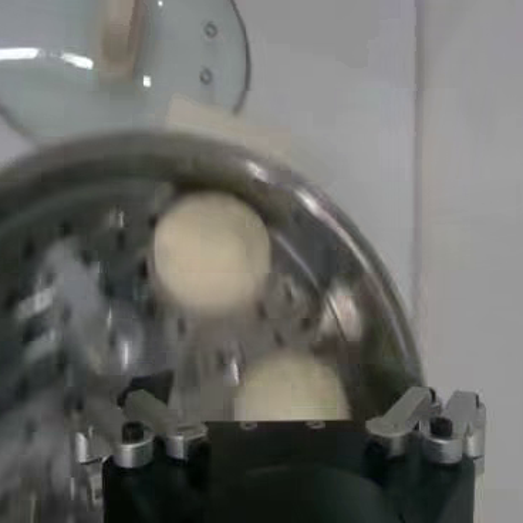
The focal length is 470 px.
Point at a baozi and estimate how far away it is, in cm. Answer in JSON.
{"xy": [289, 387], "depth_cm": 29.0}
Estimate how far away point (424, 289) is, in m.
0.555
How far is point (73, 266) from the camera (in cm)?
28.7
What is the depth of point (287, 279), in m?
0.324
